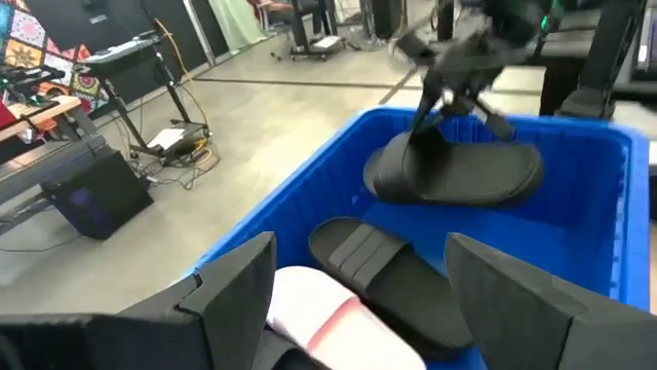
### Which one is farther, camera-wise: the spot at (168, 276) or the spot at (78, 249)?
The spot at (78, 249) is farther.

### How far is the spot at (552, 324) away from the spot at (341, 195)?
56.5 cm

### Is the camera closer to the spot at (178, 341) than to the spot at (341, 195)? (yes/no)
Yes

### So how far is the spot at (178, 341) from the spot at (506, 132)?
The distance is about 41.4 cm.

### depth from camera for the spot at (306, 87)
Close to 384.9 cm.

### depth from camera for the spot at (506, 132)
Around 38.5 cm.

